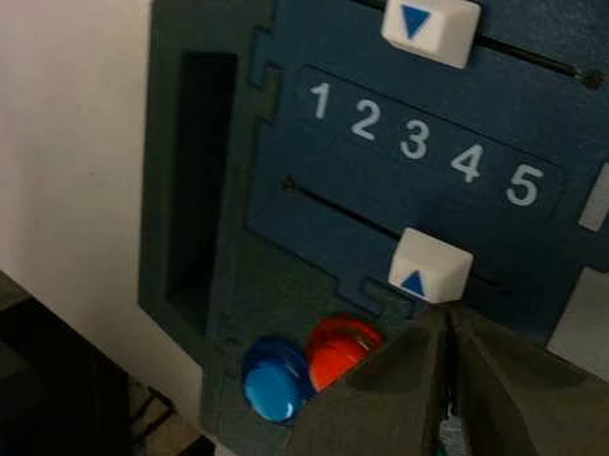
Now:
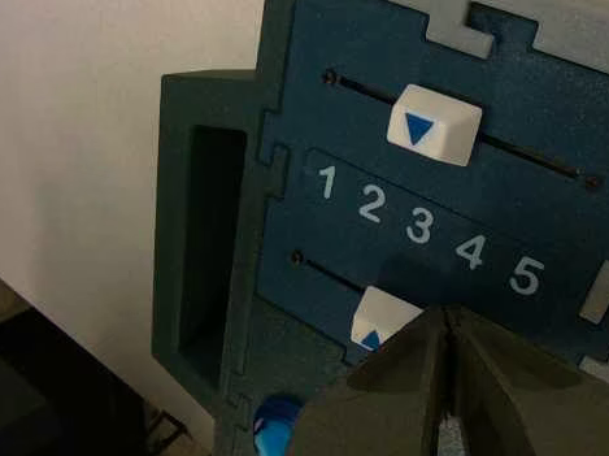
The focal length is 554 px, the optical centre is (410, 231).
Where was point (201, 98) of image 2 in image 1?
[192, 22]
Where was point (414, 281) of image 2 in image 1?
[410, 201]
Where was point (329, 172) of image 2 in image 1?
[322, 89]
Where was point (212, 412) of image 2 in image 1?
[199, 361]
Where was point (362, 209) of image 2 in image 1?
[356, 127]
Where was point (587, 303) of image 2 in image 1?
[586, 210]
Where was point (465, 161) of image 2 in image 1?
[462, 64]
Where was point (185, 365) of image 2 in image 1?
[172, 312]
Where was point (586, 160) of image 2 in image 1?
[586, 56]
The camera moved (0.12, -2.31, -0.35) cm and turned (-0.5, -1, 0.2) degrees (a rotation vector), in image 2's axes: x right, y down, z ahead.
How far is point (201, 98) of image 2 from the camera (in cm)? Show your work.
In image 1: (192, 22)
Lens distortion: small
With the camera's turn undone = (192, 22) rotated by (0.5, 1, -0.2) degrees = (202, 19)
Disparity in y = 19 − 98 = -79 px
Pixels from centre = 19 − 231 = -212 px
Depth = (focal length × move down − pixels from centre × move ahead) / disparity = (554 × (-2.31) − (-212) × (-0.35)) / (-79) = (-1279.74 − 74.2) / (-79) = -1353.94 / (-79) = 17.1 cm
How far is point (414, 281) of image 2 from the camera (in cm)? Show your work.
In image 1: (410, 201)
Lens distortion: small
With the camera's turn undone = (410, 201) rotated by (0.5, 1, -0.2) degrees = (420, 196)
Disparity in y = 196 − 281 = -85 px
Pixels from centre = 196 − 231 = -35 px
Depth = (focal length × move down − pixels from centre × move ahead) / disparity = (554 × (-2.31) − (-35) × (-0.35)) / (-85) = (-1279.74 − 12.25) / (-85) = -1291.99 / (-85) = 15.2 cm
